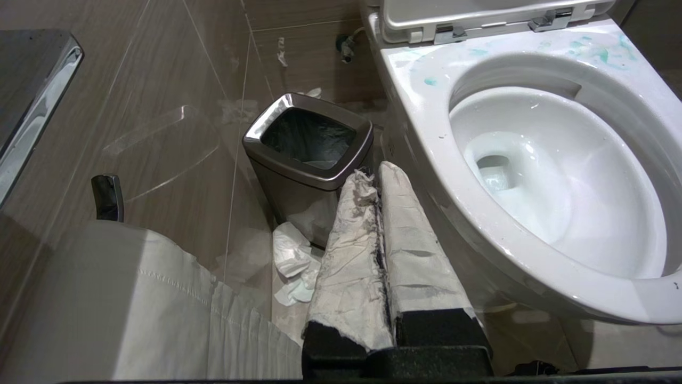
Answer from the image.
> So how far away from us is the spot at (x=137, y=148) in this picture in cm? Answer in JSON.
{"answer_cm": 37.4}
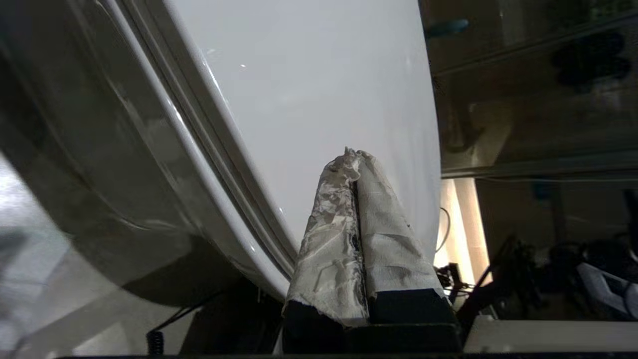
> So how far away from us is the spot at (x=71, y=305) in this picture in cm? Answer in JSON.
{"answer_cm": 51.2}
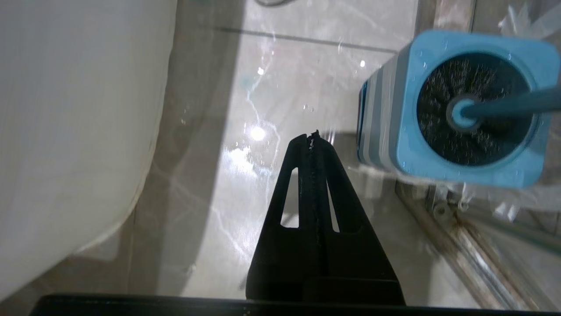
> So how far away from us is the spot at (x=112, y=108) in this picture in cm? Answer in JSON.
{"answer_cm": 27.8}
